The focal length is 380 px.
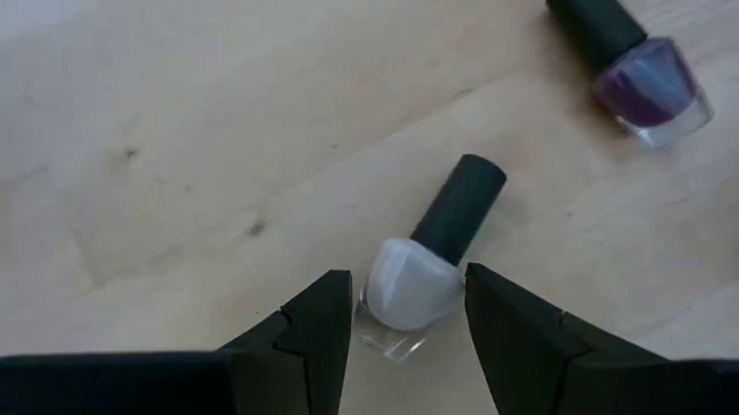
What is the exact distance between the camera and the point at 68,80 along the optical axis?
12.8 centimetres

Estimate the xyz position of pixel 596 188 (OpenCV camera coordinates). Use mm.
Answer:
(73, -8, 121)

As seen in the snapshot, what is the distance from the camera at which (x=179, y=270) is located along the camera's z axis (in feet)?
0.383

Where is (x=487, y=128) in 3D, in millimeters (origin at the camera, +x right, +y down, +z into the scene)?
(39, -28, 125)

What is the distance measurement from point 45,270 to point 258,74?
9.2cm

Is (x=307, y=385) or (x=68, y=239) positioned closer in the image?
(x=307, y=385)

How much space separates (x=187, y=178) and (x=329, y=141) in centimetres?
4.8

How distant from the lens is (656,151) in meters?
0.124

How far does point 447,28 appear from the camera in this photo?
0.131 metres

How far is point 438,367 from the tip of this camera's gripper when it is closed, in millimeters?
29

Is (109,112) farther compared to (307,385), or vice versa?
(109,112)

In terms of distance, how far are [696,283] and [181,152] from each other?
17.1cm

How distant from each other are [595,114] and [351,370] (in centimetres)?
11.6

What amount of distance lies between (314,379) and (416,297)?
0.047 meters

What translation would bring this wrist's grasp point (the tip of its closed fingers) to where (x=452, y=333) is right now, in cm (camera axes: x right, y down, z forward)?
(1.4, 1.8, 0.4)

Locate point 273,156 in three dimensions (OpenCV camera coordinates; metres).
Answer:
(-0.033, -0.018, 0.123)

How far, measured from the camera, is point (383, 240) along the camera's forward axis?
0.118 metres

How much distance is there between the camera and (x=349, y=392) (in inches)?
4.35

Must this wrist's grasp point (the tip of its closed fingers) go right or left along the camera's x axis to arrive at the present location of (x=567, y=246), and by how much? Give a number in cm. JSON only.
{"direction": "right", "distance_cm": 5.2}

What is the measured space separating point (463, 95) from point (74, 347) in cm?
14.7

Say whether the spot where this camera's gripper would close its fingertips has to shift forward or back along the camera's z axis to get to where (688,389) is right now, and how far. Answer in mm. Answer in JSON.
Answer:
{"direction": "back", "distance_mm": 70}

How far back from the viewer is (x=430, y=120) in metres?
0.125

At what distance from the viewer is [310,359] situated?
6.1 centimetres

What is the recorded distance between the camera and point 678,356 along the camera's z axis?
11.2cm
